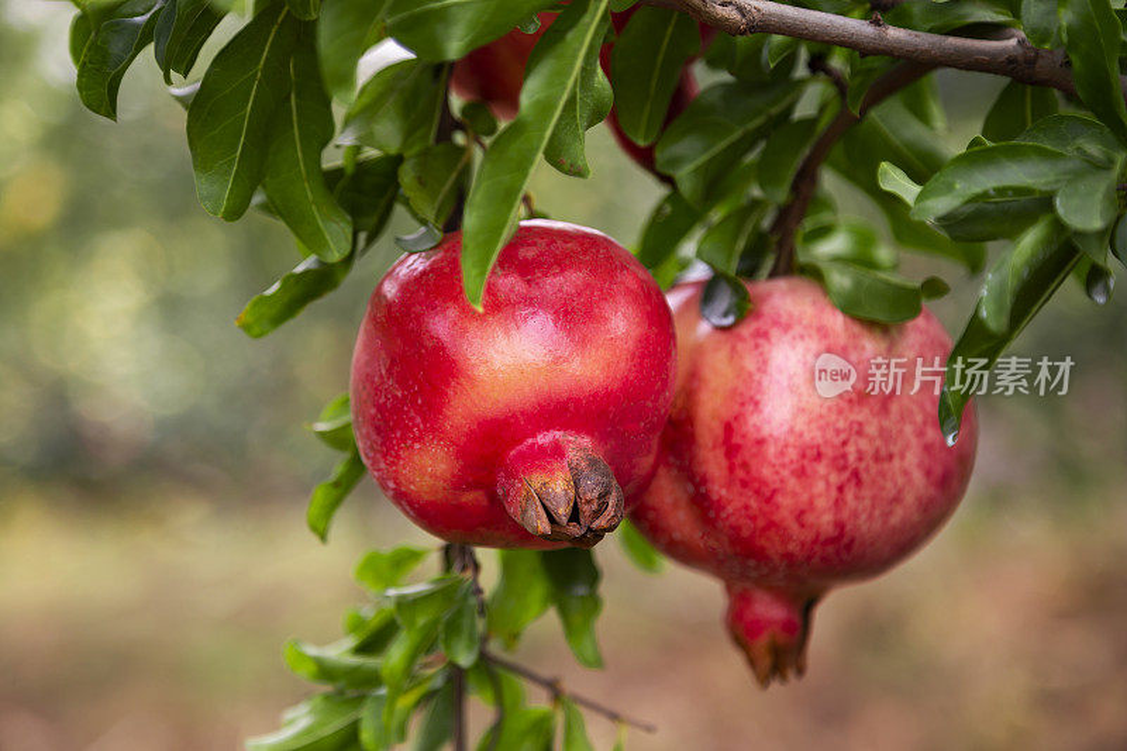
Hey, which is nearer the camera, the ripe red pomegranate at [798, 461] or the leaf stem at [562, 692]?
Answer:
Looks like the ripe red pomegranate.
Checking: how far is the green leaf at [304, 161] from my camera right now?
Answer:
Depth: 0.378 meters.
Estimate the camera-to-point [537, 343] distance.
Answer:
I'd estimate 0.351 meters.
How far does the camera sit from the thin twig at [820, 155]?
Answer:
Close to 0.441 meters.
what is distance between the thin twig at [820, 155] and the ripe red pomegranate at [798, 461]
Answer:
Close to 0.094 meters.
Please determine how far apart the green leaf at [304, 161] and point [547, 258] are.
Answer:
Around 0.067 meters, point to point.
